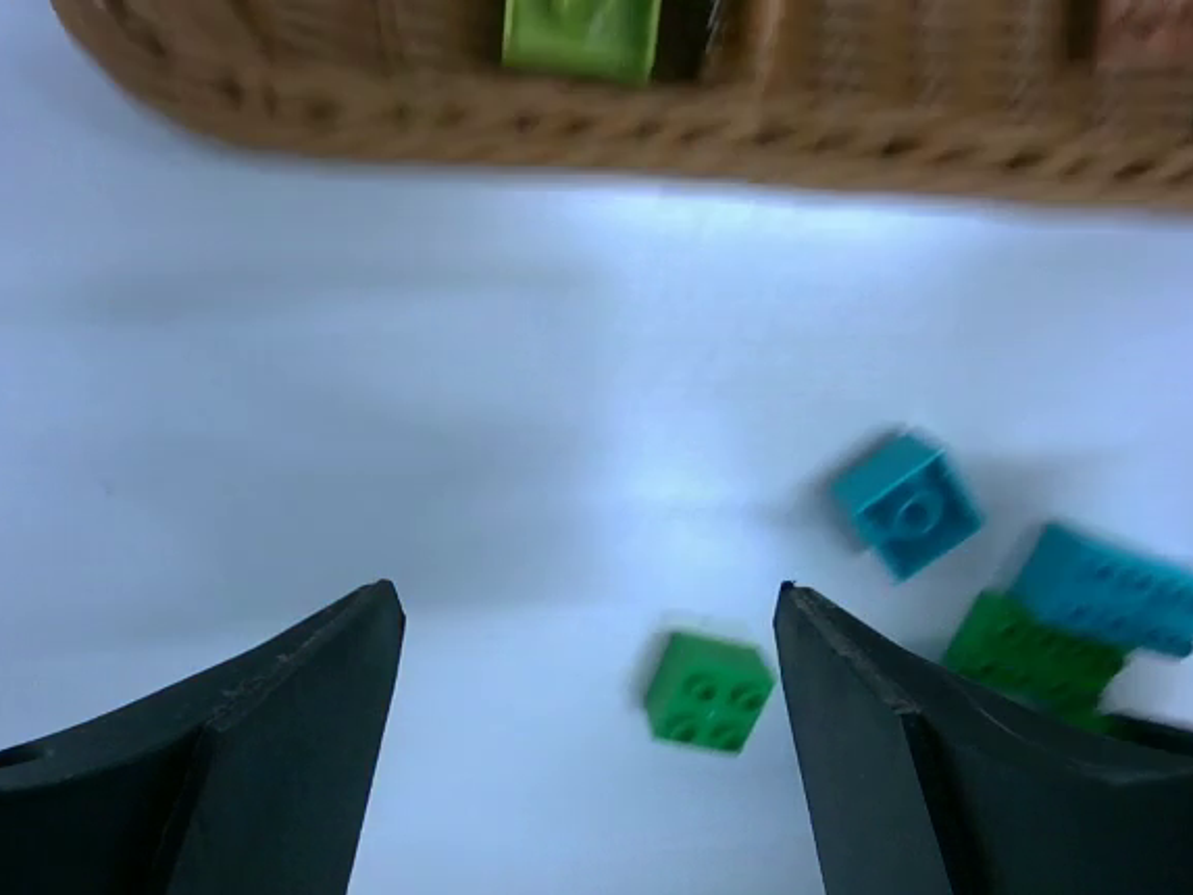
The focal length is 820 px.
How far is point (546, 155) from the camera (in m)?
0.152
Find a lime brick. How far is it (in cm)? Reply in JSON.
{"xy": [581, 32], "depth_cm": 17.3}
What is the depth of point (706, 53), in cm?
18.5
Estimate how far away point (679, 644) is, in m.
0.262
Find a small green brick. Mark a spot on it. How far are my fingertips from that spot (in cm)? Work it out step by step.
Where the fingertips would meet: pixel (584, 602), depth ≈ 14.9 cm
Small green brick: pixel (708, 689), depth ≈ 25.7 cm
Ahead = object depth - fingertip depth = 25.7 - 14.9 = 10.8 cm
Right of the fingertips ≈ 3.4 cm
Down from the fingertips ≈ 4.1 cm
Straight-line distance = √(ahead² + right² + down²) = √(10.8² + 3.4² + 4.1²) = 12.0 cm
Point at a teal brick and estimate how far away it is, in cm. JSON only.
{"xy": [906, 502], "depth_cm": 23.7}
